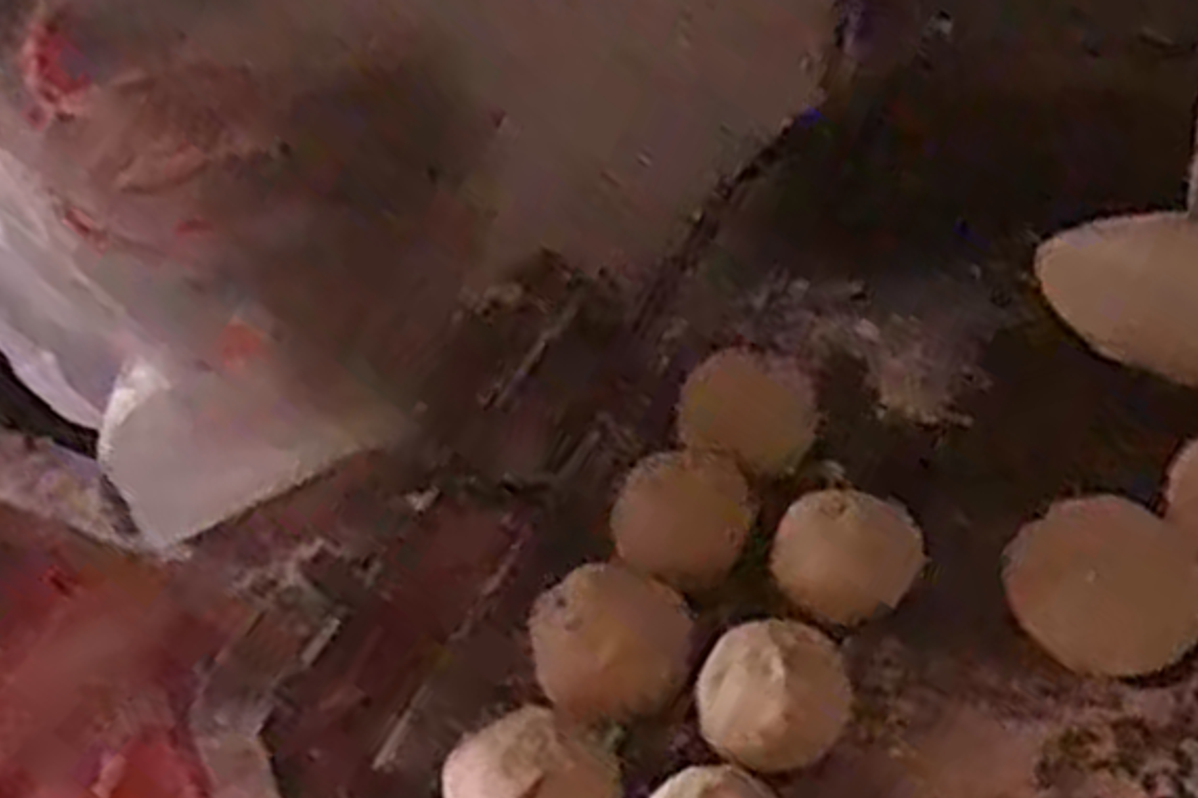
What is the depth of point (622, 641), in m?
0.52
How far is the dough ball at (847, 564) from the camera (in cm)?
55.4
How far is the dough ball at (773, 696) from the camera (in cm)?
52.3
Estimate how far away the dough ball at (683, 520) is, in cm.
59.0
